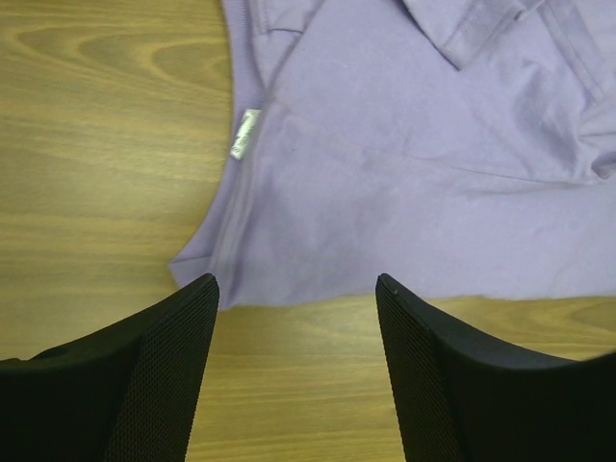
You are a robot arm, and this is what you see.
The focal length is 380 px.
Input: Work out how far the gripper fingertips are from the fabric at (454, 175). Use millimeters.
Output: 151 mm
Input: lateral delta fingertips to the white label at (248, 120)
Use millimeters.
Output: 28 mm left
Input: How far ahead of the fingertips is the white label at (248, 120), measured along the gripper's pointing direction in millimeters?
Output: 101 mm
